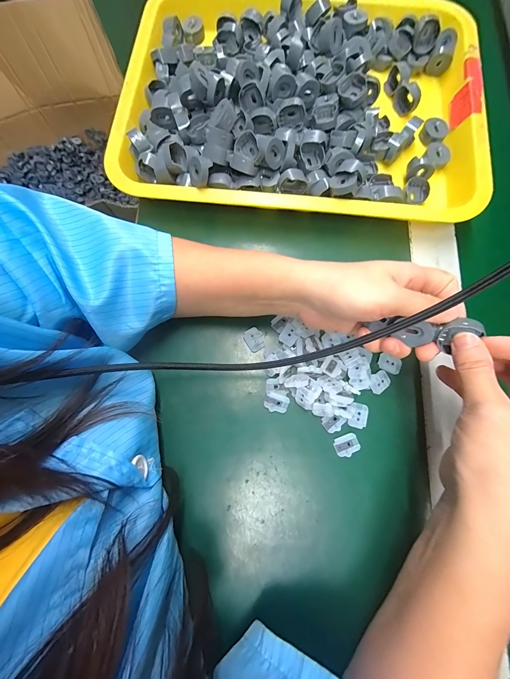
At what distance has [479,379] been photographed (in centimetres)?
16.7

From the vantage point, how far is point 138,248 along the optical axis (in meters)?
0.211

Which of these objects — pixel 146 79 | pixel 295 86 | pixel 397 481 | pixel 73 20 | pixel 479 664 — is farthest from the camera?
pixel 73 20

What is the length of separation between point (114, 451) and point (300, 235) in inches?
10.77

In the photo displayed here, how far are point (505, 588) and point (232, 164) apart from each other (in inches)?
14.48

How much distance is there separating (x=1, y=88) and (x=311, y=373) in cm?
121.4

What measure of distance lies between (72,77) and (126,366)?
1122 millimetres

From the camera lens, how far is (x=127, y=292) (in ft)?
0.706

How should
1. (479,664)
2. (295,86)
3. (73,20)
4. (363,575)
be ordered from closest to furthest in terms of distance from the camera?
1. (479,664)
2. (363,575)
3. (295,86)
4. (73,20)

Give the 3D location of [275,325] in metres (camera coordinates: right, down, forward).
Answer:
(0.020, -0.014, 0.266)

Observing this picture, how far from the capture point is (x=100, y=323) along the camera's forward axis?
0.208 meters

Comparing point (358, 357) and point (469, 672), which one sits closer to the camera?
point (469, 672)

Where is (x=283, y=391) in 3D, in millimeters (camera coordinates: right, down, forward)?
(26, 48, 251)

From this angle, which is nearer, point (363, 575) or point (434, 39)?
point (363, 575)

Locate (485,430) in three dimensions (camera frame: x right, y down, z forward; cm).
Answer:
(13.0, 5.1, 15.4)

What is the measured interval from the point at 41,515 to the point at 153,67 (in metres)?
0.442

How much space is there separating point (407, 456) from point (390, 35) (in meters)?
0.471

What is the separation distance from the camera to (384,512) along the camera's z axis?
23.4 centimetres

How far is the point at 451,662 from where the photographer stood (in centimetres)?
14.9

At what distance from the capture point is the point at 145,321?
0.222 m

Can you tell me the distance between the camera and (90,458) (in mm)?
178

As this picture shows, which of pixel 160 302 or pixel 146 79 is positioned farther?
pixel 146 79

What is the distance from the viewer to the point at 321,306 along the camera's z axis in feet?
0.671
